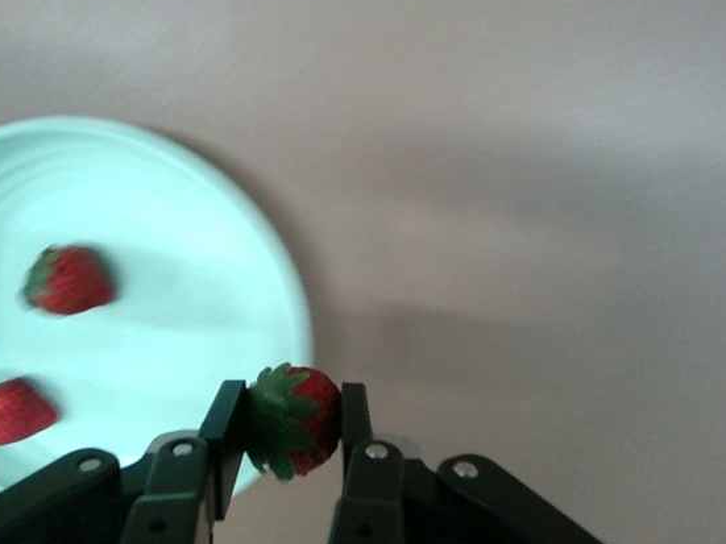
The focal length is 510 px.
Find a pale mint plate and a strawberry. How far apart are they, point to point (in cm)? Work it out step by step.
Pale mint plate: pixel (210, 310), depth ≈ 23.9 cm
Strawberry: pixel (295, 402), depth ≈ 13.9 cm
Gap across the image ≈ 4.7 cm
Depth gap = 23.9 − 13.9 = 10.0 cm
Total distance = √(gap across the image² + depth gap²) = √(4.7² + 10.0²) = 11.0 cm
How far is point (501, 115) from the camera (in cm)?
21.7
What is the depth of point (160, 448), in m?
0.12
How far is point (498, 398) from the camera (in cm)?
24.7
